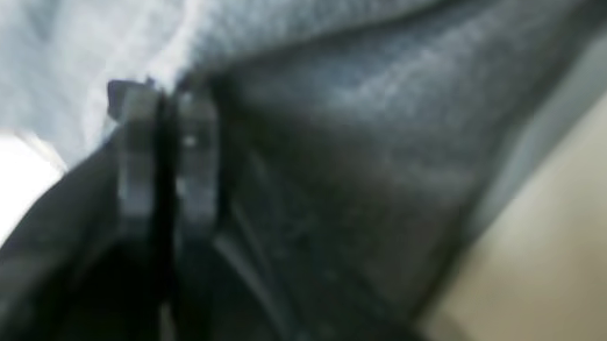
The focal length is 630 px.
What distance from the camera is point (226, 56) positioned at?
0.130m

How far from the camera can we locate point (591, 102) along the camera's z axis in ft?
0.691

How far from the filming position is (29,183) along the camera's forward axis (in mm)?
223

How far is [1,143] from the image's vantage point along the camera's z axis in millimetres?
225

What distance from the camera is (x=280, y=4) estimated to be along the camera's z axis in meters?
0.132

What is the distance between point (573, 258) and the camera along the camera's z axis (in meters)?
0.214

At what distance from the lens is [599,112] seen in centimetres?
21.3

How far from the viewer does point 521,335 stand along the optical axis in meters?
0.211

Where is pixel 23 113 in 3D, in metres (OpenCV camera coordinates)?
(-0.101, -0.021, 0.214)

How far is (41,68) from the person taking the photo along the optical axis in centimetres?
21.2
